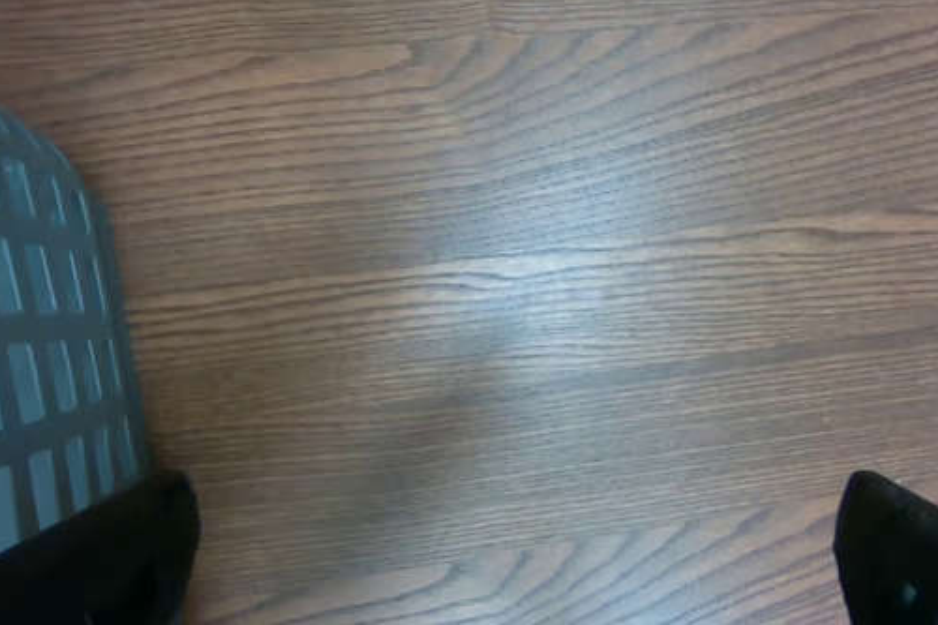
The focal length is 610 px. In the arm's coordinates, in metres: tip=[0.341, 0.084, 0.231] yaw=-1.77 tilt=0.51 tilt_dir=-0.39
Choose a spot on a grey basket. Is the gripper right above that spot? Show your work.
Grey basket: at (23, 410)
Spot straight below the gripper: (456, 371)
Error right in the image: about -0.145 m
Error up in the image: about -0.004 m
Image right, in the arm's axes = (cos(yaw), sin(yaw)) = (cos(-1.77), sin(-1.77)) = (-0.198, -0.980)
Image up, in the arm's axes = (-sin(yaw), cos(yaw)) = (0.980, -0.198)
Move = error right * image right + error up * image up = -0.145 * (-0.198, -0.980) + (-0.004) * (0.980, -0.198) = (0.025, 0.143) m
Goal = tip + move = (0.341, 0.084) + (0.025, 0.143) = (0.366, 0.227) m
Length of the move = sqrt(0.025^2 + 0.143^2) = 0.145 m
Lined up (within 0.02 m)? 0.145 >= 0.02, so no
